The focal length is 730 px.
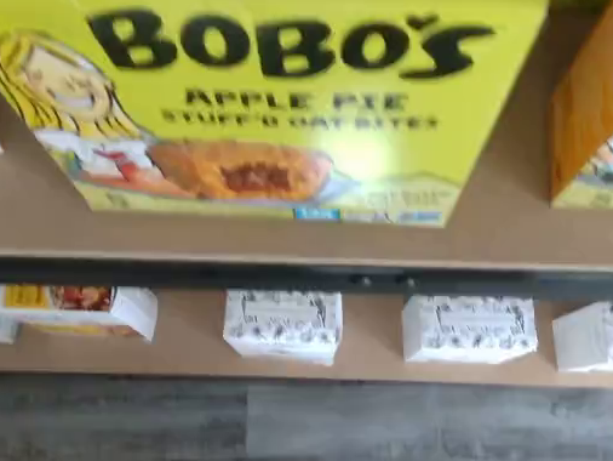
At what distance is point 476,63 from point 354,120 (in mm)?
45

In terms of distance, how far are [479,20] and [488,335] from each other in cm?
62.6

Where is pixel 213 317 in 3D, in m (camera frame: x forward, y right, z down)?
(0.965, -0.123, 0.115)

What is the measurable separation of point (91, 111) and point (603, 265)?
0.215m

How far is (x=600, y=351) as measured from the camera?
2.559ft

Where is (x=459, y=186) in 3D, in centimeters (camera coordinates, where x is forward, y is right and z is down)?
(27.2, 5.7, -1.6)

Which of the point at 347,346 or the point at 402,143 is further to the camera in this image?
the point at 347,346

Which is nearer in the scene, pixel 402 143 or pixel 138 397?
pixel 402 143

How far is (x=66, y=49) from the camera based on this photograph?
0.201 metres

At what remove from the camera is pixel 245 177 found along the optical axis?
0.890 feet

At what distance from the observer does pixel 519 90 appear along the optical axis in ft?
1.092

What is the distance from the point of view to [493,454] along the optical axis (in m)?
0.976

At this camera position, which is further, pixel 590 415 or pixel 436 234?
pixel 590 415

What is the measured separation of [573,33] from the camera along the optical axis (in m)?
0.339

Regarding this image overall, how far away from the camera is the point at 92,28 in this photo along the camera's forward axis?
19.2 centimetres

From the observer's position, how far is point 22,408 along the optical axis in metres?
1.014

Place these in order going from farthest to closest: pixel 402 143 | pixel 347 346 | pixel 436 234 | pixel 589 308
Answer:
pixel 347 346
pixel 589 308
pixel 436 234
pixel 402 143

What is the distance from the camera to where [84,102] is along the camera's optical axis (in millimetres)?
228

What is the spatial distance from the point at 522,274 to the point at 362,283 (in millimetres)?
71

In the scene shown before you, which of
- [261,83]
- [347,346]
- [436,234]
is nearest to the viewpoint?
[261,83]

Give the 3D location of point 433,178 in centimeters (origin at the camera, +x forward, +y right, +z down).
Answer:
(26.7, 4.6, -1.9)

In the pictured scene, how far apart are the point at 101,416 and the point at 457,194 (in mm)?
846

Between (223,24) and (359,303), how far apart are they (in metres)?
0.793
